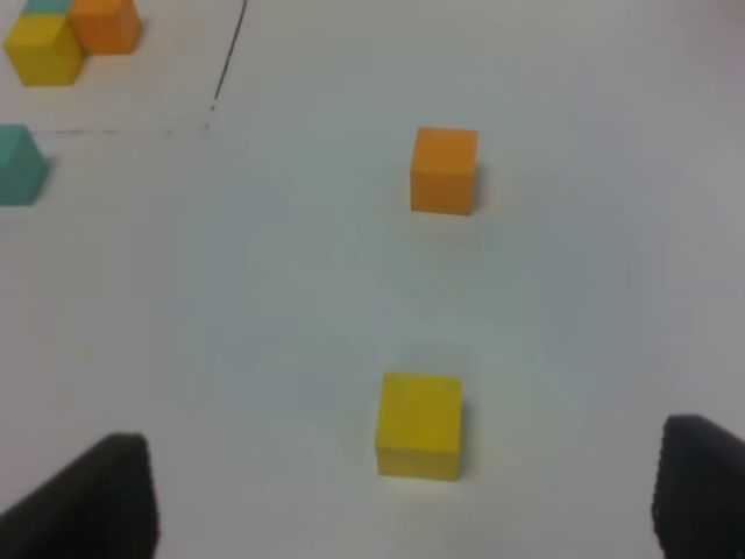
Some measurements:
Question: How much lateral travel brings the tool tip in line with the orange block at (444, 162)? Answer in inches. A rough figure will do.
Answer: About 2 in to the right, I think.

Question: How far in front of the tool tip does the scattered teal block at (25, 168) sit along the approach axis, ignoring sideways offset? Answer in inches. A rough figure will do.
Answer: 14 in.

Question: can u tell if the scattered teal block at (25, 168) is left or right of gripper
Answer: Looks like left.

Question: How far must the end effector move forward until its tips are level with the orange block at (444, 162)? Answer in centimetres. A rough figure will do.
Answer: The orange block at (444, 162): 31 cm.

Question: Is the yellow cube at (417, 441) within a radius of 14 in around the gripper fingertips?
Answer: yes

